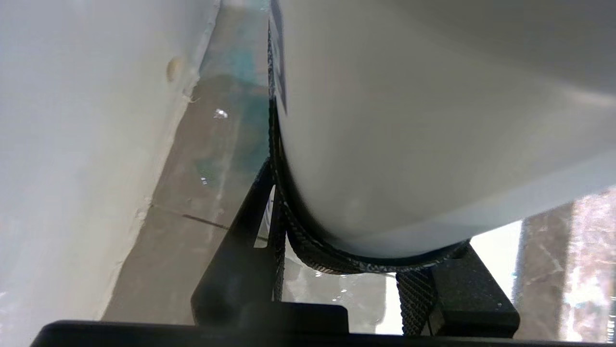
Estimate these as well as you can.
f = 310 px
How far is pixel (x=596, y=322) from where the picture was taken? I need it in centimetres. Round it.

around 22 centimetres

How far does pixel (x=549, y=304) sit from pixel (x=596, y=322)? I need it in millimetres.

around 28 millimetres

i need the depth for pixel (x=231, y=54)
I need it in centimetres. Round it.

around 26 centimetres

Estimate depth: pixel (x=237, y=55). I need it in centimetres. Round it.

around 26 centimetres

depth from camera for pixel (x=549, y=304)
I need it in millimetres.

around 232 millimetres

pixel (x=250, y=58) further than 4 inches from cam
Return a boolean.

true

